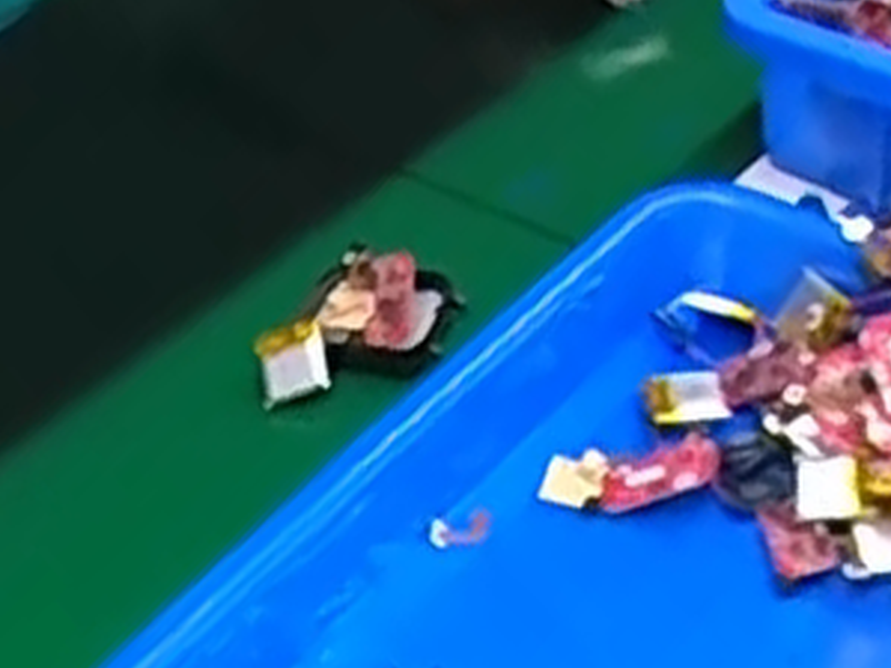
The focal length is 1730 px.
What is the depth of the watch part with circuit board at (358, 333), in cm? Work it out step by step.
Edge pixels: (254, 356), (462, 299)
Real span: about 6.3 cm
Apparent span = sqrt((462 - 254)^2 + (356 - 299)^2) = 216 px
Depth = focal length * real span / apparent span = 1730 * 6.3 / 216 = 50.5 cm
